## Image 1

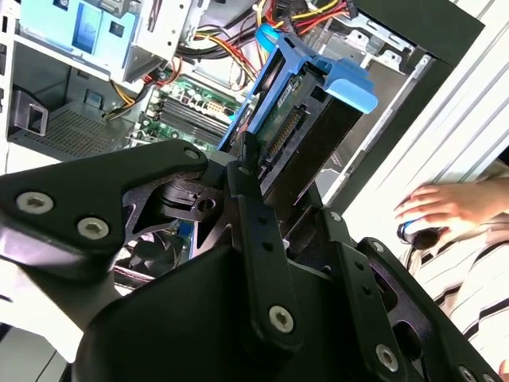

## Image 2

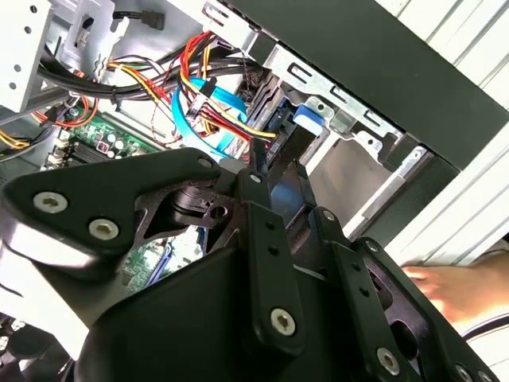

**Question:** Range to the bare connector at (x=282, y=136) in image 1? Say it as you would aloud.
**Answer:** thirteen centimetres

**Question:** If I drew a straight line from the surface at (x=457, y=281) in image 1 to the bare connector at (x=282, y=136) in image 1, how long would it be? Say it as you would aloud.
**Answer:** seventy-six centimetres

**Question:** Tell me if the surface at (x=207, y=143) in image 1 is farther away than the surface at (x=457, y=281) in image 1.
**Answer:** no

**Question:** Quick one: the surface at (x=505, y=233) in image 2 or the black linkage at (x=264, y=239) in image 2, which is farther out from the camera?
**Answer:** the surface at (x=505, y=233) in image 2

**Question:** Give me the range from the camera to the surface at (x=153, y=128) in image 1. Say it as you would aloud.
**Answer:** forty-five centimetres

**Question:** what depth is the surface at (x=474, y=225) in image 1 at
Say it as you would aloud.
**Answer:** forty-nine centimetres

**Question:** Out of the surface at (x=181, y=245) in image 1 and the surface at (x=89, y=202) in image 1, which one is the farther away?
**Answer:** the surface at (x=181, y=245) in image 1

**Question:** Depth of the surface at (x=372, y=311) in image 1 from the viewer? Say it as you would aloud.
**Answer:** eight centimetres

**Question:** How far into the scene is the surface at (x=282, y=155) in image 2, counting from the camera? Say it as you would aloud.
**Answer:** nineteen centimetres

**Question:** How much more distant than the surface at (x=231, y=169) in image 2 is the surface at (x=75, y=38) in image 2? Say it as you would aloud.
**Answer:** eleven centimetres

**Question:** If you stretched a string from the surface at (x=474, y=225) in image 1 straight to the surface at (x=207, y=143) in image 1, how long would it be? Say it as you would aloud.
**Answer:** forty-four centimetres

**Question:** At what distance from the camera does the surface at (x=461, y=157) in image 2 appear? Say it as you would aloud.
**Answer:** seventeen centimetres

